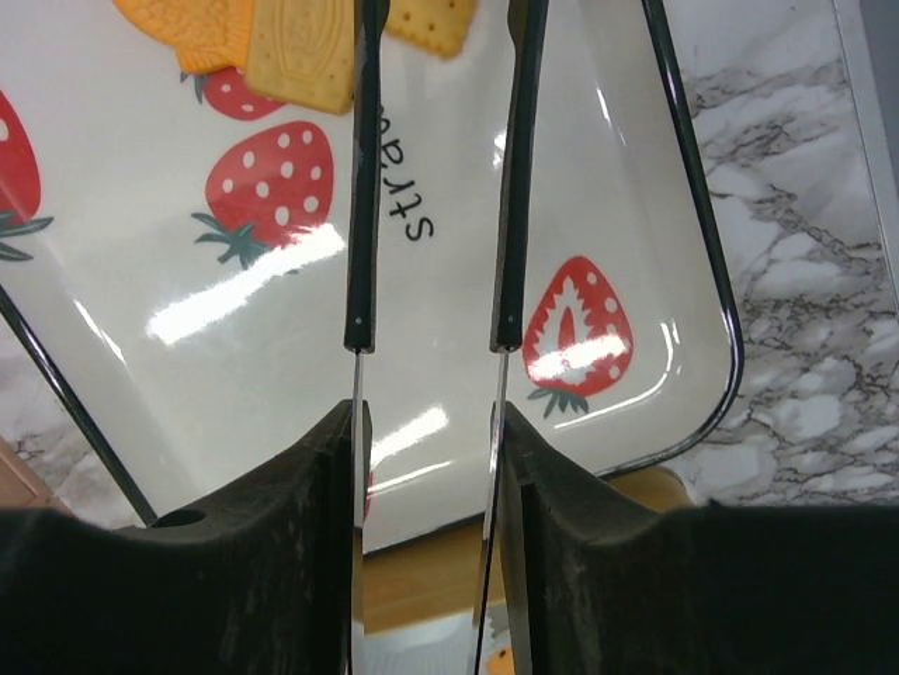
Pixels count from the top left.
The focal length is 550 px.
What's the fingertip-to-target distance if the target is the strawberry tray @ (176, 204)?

The gap is 14.0cm.

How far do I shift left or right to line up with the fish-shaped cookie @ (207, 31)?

It comes to 7.6cm to the left.

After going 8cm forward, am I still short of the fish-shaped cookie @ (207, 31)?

Yes.

